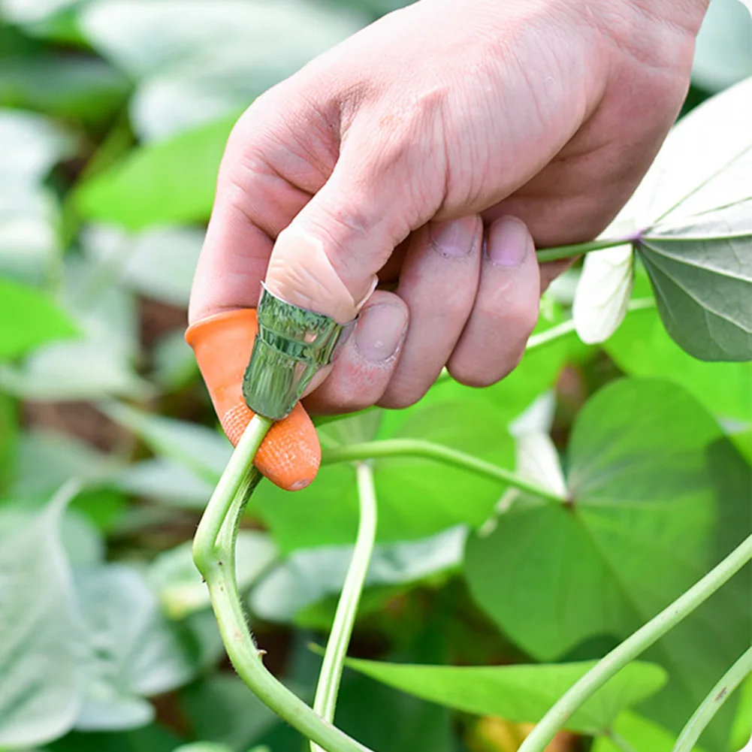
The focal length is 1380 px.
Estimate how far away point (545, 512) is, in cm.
42.0
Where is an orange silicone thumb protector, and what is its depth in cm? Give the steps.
Location: (231, 408)
Edges: (203, 318), (304, 486)
Span in the image = sqrt((304 - 203)**2 + (486 - 318)**2) = 196 px
Real span ~ 4.4 cm
Distance = focal length * real span / span in the image = 1380 * 4.4 / 196 = 31.0 cm
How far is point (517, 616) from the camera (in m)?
0.42
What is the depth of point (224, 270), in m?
0.33
